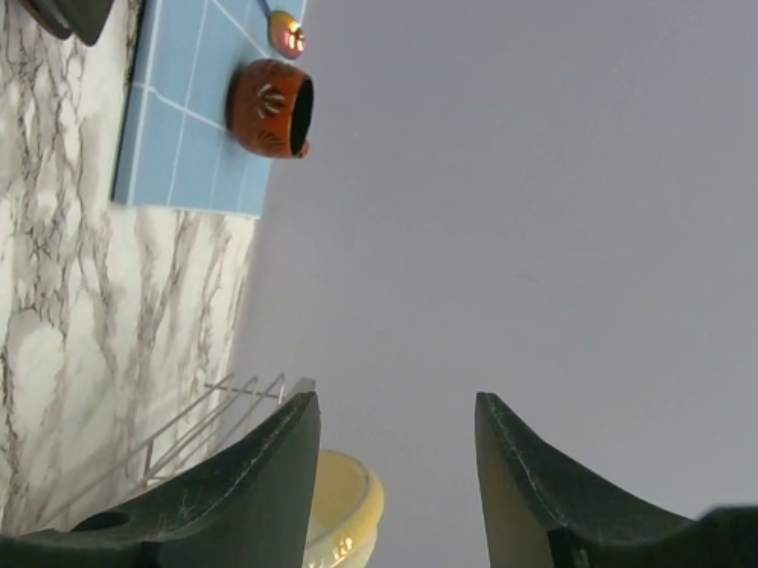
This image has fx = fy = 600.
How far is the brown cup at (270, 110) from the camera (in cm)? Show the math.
Actual size ≈ 7.9 cm
Edges: (270, 60), (270, 156)
Apparent size = 156 - 60 = 96 px
Distance = focal length · actual size / apparent size = 600 · 7.9 / 96 = 49.4 cm
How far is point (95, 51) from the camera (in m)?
0.311
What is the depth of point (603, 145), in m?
0.666
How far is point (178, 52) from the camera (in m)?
0.394
